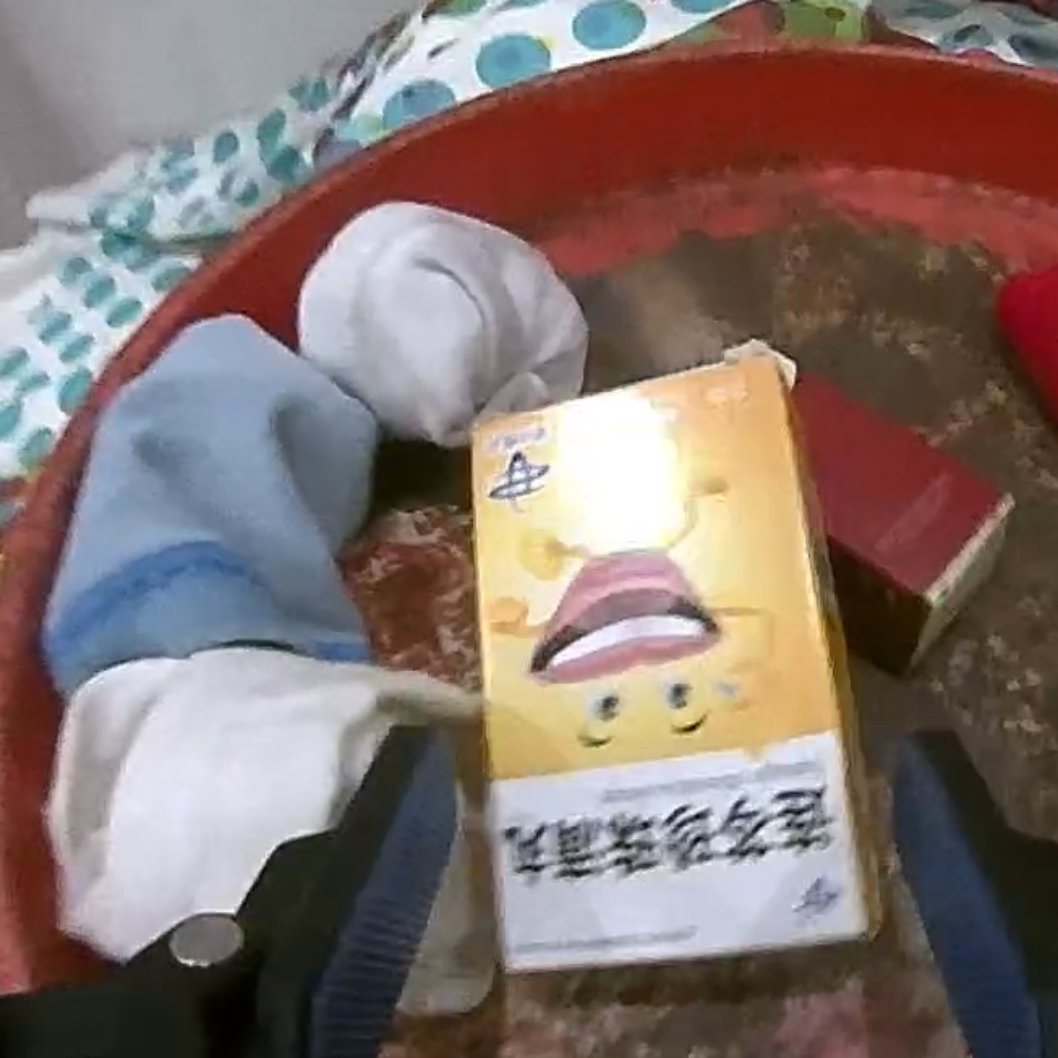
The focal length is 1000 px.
the yellow box at (665, 674) breadth	5.1 cm
the yellow box at (665, 674) range from camera	13.4 cm
